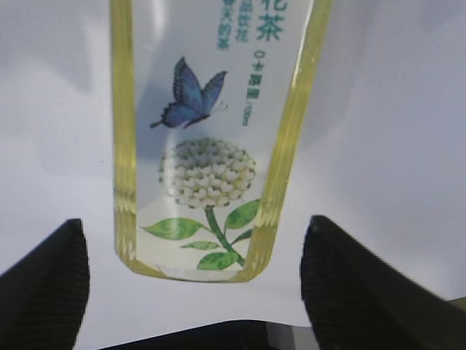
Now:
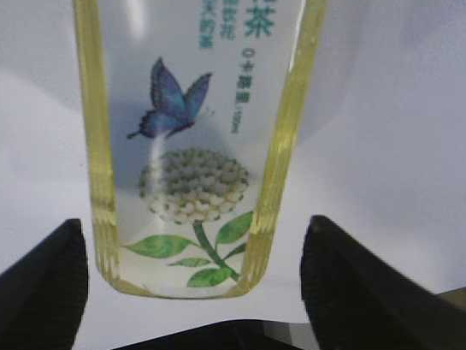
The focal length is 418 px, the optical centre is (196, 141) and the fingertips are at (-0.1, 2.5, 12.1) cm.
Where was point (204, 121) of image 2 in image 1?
[218, 113]
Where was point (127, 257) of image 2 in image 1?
[144, 238]
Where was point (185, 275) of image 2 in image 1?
[196, 258]
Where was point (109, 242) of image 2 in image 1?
[128, 228]
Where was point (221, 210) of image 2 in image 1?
[230, 196]
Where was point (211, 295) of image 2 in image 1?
[219, 279]
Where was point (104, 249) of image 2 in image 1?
[123, 235]
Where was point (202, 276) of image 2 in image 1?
[211, 259]
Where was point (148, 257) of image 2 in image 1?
[163, 238]
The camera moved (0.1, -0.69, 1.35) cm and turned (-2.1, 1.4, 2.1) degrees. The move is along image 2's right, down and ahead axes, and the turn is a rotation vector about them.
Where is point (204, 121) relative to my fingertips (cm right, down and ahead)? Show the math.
Match in image 1: (218, 113)
Lens distortion: small
With the camera's turn undone = (218, 113) rotated by (2.1, -1.4, -2.1) degrees = (206, 97)
Disparity in y = 97 - 121 = -24 px
Pixels from centre = 97 - 141 = -44 px
Depth = (focal length * move down - pixels from centre * move ahead) / disparity = (418 * (-0.69) - (-44) * 1.35) / (-24) = (-288.42 - (-59.4)) / (-24) = -229.02 / (-24) = 9.5 cm
Right of the camera = (x - centre x) * depth / focal length = (204 - 196) * 9.5 / 418 = 0.2 cm
Down from the camera = (y - centre y) * depth / focal length = (121 - 141) * 9.5 / 418 = -0.5 cm
From the fingertips = (right, down, depth) - fingertips = (0.2, -0.5, 9.5) - (-0.1, 2.5, 12.1) = (0.3, -3.0, -2.6) cm
Is that point where the fingertips would close? no
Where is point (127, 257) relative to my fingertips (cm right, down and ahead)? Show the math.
Match in image 1: (144, 238)
Lens distortion: small
With the camera's turn undone = (144, 238) rotated by (2.1, -1.4, -2.1) degrees = (137, 224)
Disparity in y = 224 - 257 = -33 px
Pixels from centre = 224 - 141 = 83 px
Depth = (focal length * move down - pixels from centre * move ahead) / disparity = (418 * (-0.69) - 83 * 1.35) / (-33) = (-288.42 - 112.05) / (-33) = -400.47 / (-33) = 12.1 cm
Right of the camera = (x - centre x) * depth / focal length = (127 - 196) * 12.1 / 418 = -2.0 cm
Down from the camera = (y - centre y) * depth / focal length = (257 - 141) * 12.1 / 418 = 3.4 cm
From the fingertips = (right, down, depth) - fingertips = (-2.0, 3.4, 12.1) - (-0.1, 2.5, 12.1) = (-1.9, 0.9, 0.0) cm
Is that point where the fingertips would close? yes
